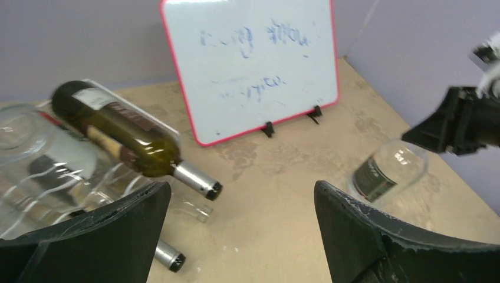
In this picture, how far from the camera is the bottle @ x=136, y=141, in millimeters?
approximately 352 millimeters
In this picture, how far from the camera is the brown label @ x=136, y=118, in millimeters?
approximately 372 millimeters
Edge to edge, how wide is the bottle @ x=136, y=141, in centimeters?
approximately 7.1 centimeters
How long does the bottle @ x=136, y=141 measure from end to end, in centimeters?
approximately 29.1 centimeters
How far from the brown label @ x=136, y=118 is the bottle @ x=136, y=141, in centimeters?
approximately 4.1 centimeters
